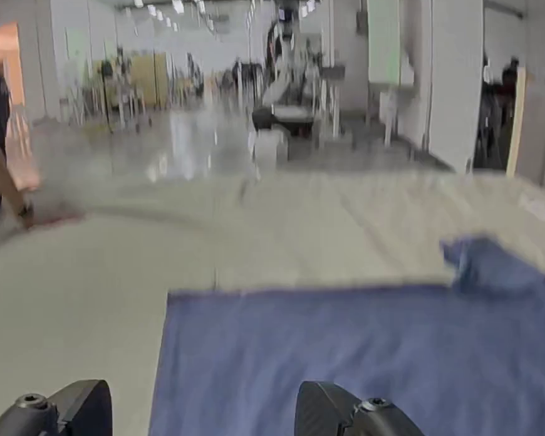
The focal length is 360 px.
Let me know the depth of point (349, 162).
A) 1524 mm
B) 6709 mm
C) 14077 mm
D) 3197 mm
D
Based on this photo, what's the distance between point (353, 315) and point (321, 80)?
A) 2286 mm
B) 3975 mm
B
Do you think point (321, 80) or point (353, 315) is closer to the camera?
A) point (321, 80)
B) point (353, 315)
B
